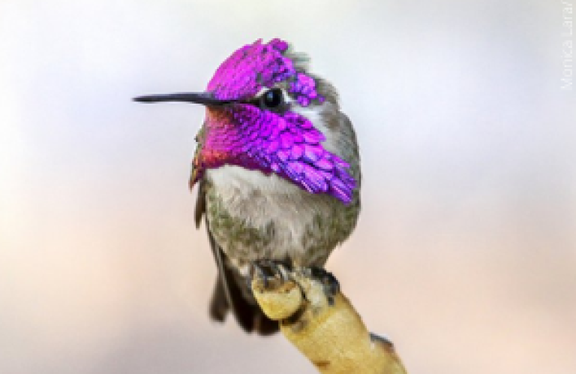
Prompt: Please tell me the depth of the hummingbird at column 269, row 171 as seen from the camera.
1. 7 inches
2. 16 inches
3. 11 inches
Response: 1

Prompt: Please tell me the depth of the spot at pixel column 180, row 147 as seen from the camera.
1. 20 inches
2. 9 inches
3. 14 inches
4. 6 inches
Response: 2

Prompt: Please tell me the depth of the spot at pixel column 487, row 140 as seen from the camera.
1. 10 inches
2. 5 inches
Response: 1

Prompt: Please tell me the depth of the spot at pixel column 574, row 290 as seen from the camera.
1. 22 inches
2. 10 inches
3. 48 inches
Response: 2

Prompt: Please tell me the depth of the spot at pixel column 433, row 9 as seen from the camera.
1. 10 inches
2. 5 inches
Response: 1

